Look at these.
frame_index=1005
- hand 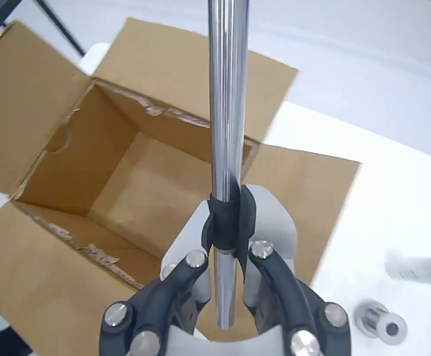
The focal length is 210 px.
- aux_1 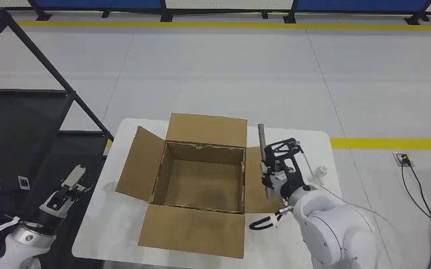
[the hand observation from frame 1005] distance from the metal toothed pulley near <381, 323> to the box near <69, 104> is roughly 588 mm
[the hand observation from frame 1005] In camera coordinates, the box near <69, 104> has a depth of 364 mm.
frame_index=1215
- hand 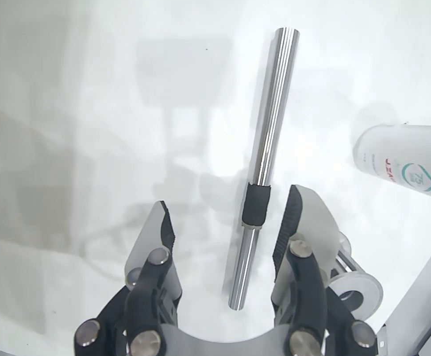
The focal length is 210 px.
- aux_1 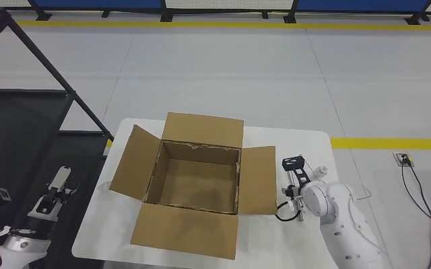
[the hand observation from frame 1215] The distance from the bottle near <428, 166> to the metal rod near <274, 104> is 102 mm.
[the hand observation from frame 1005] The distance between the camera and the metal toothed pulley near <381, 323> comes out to 268 mm.
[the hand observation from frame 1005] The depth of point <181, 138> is 406 mm.
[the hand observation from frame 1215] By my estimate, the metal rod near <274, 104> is 155 mm from the camera.
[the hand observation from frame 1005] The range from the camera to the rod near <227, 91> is 93 mm.
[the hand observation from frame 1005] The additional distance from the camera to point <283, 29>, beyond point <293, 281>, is 1274 mm.
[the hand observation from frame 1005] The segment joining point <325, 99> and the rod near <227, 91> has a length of 1255 mm.
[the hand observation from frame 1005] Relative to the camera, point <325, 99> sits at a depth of 1130 mm.
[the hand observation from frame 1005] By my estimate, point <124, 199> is 455 mm from the camera.
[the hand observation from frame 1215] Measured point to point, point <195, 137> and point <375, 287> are 165 mm apart.
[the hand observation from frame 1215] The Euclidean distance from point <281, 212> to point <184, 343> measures 142 mm.
